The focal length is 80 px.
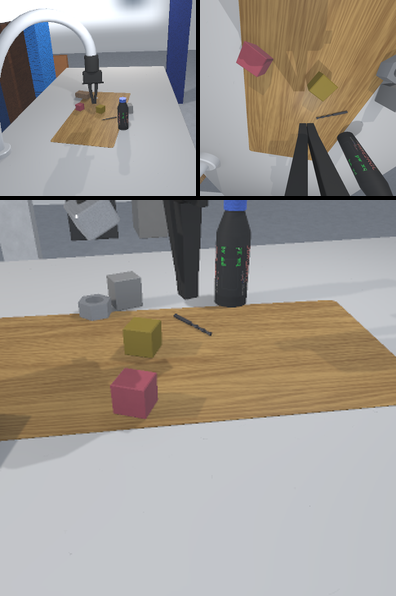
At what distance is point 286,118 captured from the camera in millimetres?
195

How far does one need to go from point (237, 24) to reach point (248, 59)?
0.203 feet

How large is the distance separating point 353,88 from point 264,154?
0.344 m

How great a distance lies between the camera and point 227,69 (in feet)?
0.473

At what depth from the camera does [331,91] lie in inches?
4.88

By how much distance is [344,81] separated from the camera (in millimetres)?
150

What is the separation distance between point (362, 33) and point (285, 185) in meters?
0.661

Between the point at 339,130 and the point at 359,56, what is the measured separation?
0.589ft

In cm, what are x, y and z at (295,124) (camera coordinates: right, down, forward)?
(-0.7, 7.2, 20.5)

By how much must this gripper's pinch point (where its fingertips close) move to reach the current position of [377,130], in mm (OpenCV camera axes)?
(207, 46, 100)

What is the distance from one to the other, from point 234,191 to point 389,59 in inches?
36.30

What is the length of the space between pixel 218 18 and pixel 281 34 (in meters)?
0.093

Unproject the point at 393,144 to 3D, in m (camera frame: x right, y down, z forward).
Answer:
(0.296, 0.144, 0.237)

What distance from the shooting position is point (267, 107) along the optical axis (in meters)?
0.180

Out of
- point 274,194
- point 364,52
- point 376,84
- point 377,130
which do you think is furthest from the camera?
point 274,194

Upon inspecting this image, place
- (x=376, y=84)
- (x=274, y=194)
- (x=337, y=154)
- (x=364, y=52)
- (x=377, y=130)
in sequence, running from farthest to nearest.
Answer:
(x=274, y=194), (x=337, y=154), (x=377, y=130), (x=376, y=84), (x=364, y=52)

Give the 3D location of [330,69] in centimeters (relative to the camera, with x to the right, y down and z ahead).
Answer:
(6.0, -5.3, 14.0)

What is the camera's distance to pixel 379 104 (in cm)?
17.3

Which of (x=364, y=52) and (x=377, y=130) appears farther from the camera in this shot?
(x=377, y=130)

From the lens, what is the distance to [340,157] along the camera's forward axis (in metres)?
0.277

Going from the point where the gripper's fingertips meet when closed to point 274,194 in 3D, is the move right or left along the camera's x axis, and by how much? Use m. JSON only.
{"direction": "left", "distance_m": 0.160}

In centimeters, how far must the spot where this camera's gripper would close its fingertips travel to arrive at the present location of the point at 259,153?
27.4

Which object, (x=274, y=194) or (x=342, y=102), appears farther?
(x=274, y=194)

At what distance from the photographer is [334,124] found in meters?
0.202

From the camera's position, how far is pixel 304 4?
103mm

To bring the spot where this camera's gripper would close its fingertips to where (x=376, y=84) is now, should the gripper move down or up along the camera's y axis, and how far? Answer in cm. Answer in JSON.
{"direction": "up", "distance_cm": 7.0}
